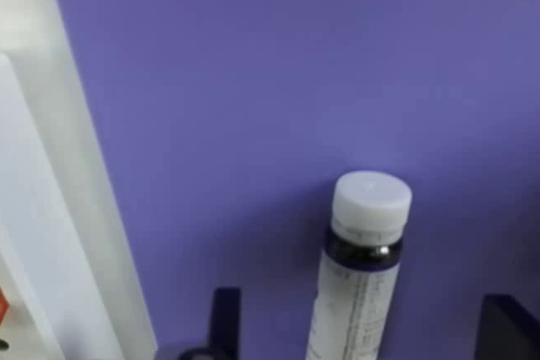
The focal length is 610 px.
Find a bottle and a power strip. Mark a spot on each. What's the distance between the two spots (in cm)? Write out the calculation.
Bottle: pixel (355, 301), depth ≈ 19.2 cm
Power strip: pixel (26, 227), depth ≈ 17.4 cm
Gap across the image ≈ 10.0 cm
Depth gap = 19.2 − 17.4 = 1.8 cm
Distance = √(gap across the image² + depth gap²) = √(10.0² + 1.8²) = 10.2 cm
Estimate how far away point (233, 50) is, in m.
0.169
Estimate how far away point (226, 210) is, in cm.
19.8
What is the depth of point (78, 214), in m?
0.204
